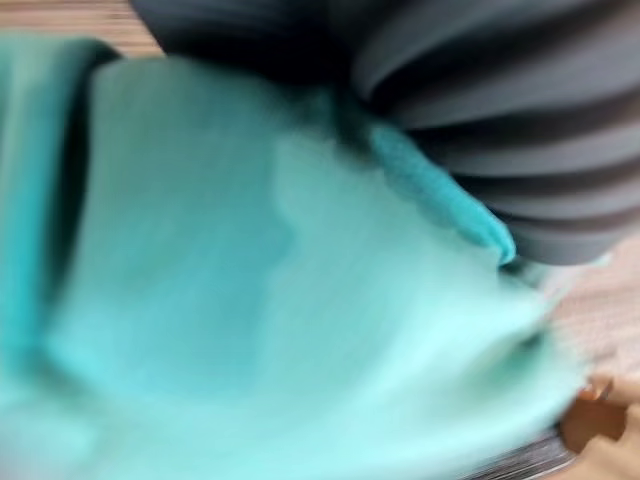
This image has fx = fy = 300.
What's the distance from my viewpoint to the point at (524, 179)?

73mm.

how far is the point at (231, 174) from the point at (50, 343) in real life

Approximately 57mm.

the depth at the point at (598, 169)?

Looks like 67mm.

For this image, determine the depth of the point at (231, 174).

I'd estimate 68mm.

